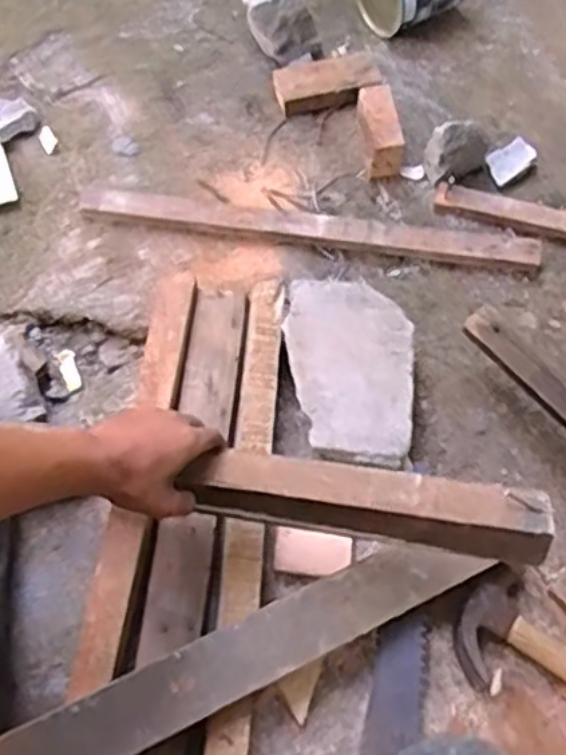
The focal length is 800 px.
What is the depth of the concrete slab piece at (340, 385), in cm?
83.1
